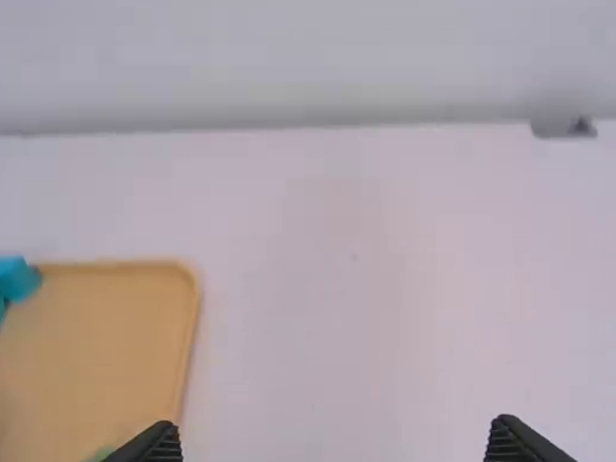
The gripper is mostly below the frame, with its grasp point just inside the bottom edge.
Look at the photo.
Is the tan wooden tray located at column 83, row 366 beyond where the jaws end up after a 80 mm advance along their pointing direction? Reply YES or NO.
YES.
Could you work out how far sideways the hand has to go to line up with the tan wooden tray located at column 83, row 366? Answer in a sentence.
It comes to 171 mm to the left.
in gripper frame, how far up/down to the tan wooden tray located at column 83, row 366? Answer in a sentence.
The gripper should go 120 mm down.
